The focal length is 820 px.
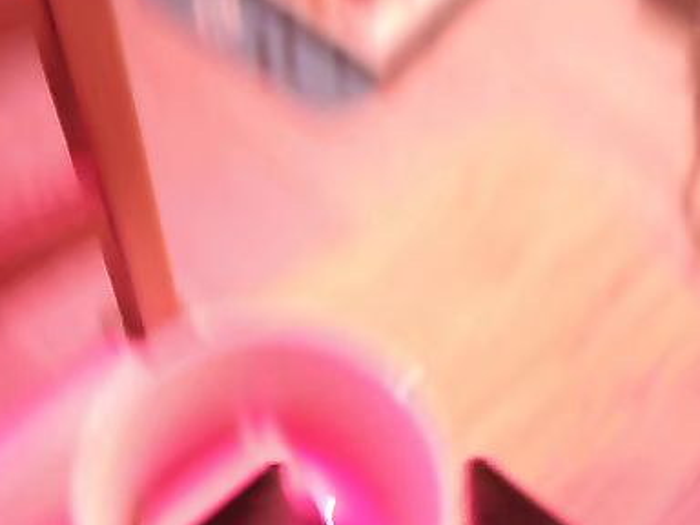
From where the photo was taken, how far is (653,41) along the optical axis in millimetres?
1505

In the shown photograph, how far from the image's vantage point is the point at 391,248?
12.12 inches

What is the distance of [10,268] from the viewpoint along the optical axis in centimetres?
41.6

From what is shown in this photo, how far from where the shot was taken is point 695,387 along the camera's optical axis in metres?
0.302

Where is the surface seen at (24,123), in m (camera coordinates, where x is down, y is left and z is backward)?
(-0.198, 0.463, -1.182)

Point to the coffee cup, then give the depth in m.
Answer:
(124,434), 0.183 m

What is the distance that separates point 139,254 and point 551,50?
113.7cm

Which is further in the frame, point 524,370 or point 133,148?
point 133,148

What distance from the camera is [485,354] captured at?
294 mm

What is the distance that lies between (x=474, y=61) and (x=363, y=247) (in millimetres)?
1162

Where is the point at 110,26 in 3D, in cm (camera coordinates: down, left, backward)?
(-10.3, 10.5, -36.5)

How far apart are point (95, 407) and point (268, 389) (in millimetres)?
85

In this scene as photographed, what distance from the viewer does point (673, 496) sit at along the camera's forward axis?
0.918 ft

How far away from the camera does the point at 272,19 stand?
137.0 cm

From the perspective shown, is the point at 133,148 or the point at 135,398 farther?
the point at 133,148

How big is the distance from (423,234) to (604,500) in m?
0.114

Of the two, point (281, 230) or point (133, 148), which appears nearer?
point (133, 148)

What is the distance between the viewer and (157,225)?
0.472 m
